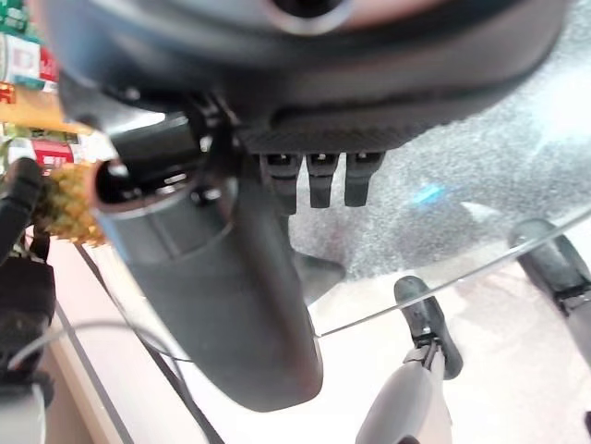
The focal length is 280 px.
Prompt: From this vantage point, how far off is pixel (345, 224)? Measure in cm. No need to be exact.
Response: 66

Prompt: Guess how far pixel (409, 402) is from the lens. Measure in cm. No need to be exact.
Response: 31

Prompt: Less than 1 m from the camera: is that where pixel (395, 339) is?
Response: yes

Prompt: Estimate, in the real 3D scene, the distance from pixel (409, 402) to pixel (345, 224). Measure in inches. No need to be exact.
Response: 16

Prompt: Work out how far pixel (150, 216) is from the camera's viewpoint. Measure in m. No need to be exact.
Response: 0.05

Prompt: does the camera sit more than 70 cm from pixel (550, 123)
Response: no

